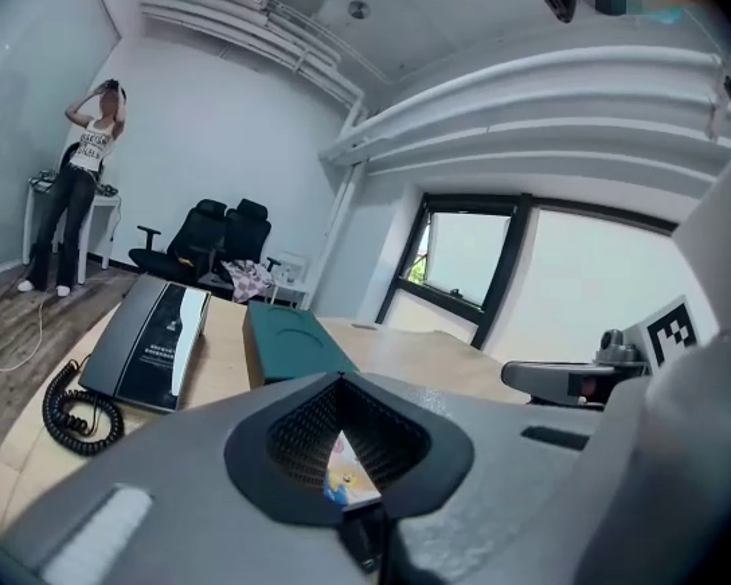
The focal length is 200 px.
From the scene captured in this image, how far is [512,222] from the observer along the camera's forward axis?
120.3 centimetres

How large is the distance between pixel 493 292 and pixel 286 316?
1.30 meters

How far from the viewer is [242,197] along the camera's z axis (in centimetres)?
182.6

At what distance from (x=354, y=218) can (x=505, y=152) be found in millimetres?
1636

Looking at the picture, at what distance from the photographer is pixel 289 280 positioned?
210.9 centimetres

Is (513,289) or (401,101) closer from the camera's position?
(513,289)

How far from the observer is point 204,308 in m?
0.26

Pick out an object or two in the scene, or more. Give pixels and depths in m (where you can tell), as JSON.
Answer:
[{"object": "green box", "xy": [293, 342], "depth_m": 0.330}, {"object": "package", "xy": [348, 472]}]

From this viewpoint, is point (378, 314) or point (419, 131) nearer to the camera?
point (419, 131)

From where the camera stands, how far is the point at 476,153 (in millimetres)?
1196

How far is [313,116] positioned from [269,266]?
6.394 feet

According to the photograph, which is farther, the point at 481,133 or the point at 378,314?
the point at 378,314

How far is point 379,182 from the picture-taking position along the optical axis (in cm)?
202.1

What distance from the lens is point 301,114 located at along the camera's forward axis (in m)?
1.83

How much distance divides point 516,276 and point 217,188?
9.149 feet

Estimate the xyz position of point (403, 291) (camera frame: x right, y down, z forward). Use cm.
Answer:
(36.7, -1.1, 193.6)

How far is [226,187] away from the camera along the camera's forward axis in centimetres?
169.1

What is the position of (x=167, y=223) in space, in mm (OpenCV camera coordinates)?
(-2020, -673, 1445)
